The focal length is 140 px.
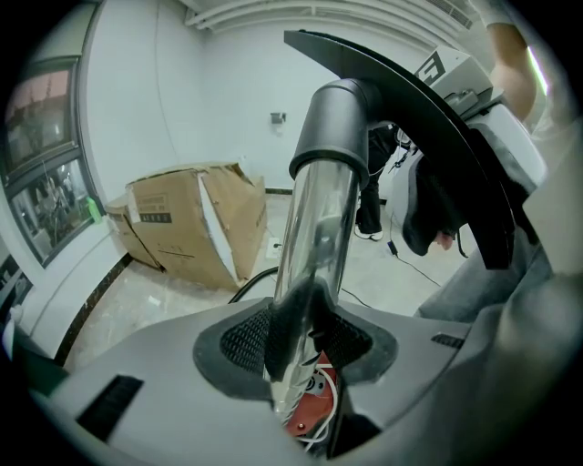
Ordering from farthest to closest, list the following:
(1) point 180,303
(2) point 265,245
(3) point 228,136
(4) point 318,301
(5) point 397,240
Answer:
(3) point 228,136 → (5) point 397,240 → (2) point 265,245 → (1) point 180,303 → (4) point 318,301

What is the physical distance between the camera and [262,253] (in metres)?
1.005

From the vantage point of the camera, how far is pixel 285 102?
1.356 m

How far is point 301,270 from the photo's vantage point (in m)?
0.083

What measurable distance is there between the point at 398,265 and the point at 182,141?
252.4 centimetres

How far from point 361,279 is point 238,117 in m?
2.249

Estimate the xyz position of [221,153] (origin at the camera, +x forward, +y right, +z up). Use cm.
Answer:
(168.4, -103.3, 110.0)

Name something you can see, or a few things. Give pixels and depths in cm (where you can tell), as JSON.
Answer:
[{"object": "grey elbow socket", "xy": [337, 119]}, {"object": "wide black nozzle", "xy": [428, 128]}, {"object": "chrome vacuum wand", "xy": [310, 247], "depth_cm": 8.5}, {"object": "torn cardboard box", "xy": [192, 228], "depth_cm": 44.4}]

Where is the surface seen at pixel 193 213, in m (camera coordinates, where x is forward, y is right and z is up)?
(0.419, -0.353, 0.059)

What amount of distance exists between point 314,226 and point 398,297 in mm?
1015

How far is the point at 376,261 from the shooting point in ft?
3.222

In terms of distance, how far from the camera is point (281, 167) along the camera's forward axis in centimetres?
185.4

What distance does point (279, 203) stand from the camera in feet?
5.830

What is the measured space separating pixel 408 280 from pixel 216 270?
4.129 feet

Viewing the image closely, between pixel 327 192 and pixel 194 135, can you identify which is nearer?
pixel 327 192

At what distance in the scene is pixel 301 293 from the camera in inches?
3.18

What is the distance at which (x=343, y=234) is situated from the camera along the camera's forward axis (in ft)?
0.290
